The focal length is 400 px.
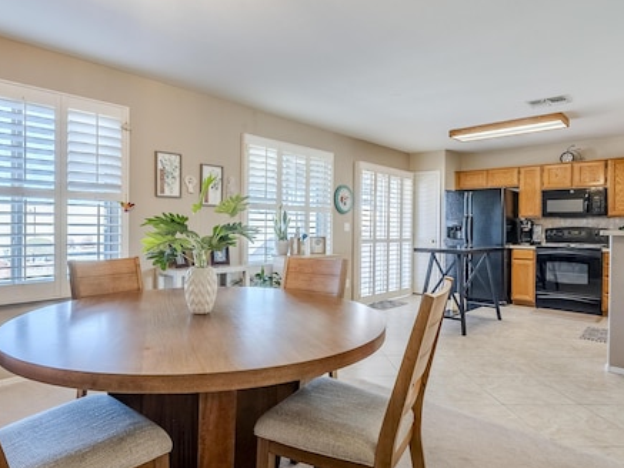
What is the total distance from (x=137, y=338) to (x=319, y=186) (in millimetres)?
4012

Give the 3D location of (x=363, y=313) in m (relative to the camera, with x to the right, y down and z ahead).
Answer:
(0.21, 0.34, 1.75)

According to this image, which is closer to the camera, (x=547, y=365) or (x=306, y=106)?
(x=547, y=365)

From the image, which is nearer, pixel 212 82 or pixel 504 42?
pixel 504 42

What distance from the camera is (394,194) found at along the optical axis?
6.45m

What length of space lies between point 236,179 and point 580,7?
2931 mm

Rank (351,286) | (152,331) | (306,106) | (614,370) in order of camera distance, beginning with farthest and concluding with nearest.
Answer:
(351,286) → (306,106) → (614,370) → (152,331)

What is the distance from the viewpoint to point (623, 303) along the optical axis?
322 cm

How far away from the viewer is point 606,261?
527 cm

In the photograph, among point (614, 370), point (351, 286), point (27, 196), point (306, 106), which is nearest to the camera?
point (27, 196)

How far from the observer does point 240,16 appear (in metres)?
2.35

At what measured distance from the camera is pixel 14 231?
260cm

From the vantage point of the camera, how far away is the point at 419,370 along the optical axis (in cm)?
128

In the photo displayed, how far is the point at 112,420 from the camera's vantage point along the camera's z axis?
1231 mm

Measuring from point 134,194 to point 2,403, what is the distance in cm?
168

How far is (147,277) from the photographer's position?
129 inches

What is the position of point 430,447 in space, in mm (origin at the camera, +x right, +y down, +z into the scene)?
(583, 1062, 2063)

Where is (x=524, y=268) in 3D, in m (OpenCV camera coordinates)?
(2.96, 0.49, 5.88)

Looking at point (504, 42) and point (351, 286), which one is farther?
point (351, 286)

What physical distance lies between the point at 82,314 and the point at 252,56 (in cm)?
216

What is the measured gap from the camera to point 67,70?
9.38 feet

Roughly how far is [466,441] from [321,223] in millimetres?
3320

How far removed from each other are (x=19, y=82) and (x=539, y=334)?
509cm
